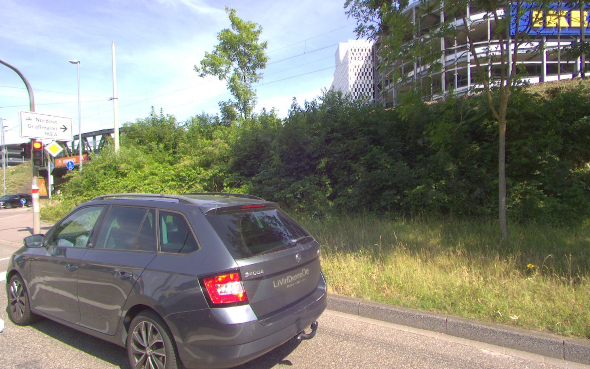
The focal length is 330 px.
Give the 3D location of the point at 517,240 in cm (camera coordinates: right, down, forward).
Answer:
(483, 117, 714)

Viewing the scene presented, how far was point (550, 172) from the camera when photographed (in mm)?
9765

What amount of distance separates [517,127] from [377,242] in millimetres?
7083

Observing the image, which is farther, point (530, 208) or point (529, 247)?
point (530, 208)

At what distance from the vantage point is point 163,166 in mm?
17831

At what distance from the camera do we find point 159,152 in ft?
67.8

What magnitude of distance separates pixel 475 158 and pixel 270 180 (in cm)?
770

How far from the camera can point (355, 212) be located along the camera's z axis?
10114mm

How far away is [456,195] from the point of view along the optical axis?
939 centimetres

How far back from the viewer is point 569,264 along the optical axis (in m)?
5.46

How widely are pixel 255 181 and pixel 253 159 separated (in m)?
1.15

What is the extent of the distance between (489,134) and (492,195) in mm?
3871

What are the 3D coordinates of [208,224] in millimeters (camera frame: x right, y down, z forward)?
(-669, 296, 2543)

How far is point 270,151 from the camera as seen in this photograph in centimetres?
1317

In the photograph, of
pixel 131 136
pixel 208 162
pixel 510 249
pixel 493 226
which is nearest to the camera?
pixel 510 249

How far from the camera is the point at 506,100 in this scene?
6.68m

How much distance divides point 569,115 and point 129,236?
1483 centimetres

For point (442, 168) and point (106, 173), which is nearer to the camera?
point (442, 168)

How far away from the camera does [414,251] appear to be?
6.60 m

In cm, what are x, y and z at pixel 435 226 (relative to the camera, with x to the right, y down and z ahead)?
(378, 107, 884)

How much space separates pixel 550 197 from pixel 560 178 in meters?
0.58

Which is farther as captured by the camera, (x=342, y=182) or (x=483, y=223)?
(x=342, y=182)

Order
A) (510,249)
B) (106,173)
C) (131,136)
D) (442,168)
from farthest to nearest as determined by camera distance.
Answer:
(131,136) > (106,173) > (442,168) > (510,249)
